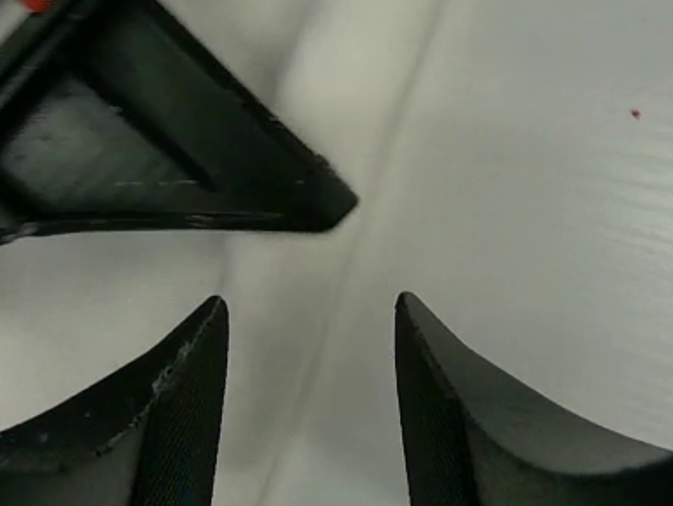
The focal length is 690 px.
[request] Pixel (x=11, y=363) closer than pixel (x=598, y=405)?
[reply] no
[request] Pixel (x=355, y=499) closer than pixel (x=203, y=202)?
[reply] no
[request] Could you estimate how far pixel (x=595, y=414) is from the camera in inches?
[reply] 6.8
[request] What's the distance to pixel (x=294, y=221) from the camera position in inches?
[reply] 6.9
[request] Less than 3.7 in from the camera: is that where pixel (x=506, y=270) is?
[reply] no
